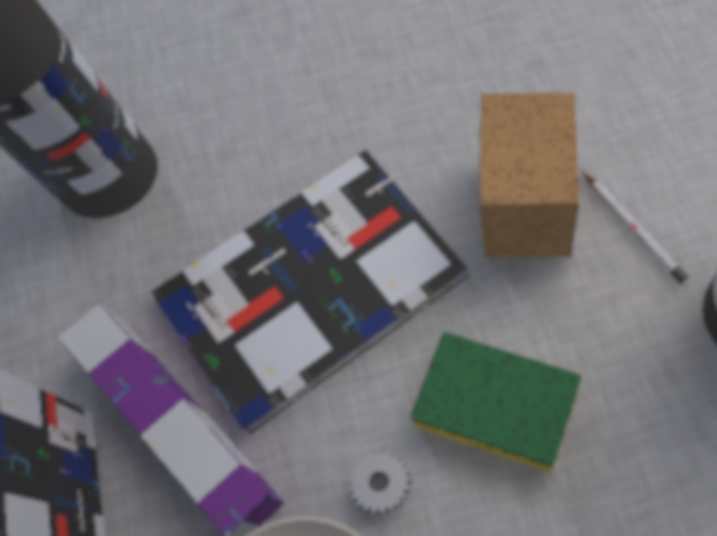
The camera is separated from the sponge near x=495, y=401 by 54 cm.
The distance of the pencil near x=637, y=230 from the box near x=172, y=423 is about 38 cm.
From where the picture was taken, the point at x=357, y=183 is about 66 cm away.
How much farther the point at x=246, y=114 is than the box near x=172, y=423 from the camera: 15 cm.
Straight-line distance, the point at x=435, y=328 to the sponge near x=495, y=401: 9 cm.
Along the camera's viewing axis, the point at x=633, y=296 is 59 cm out.
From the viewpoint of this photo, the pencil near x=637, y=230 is 60 cm away.
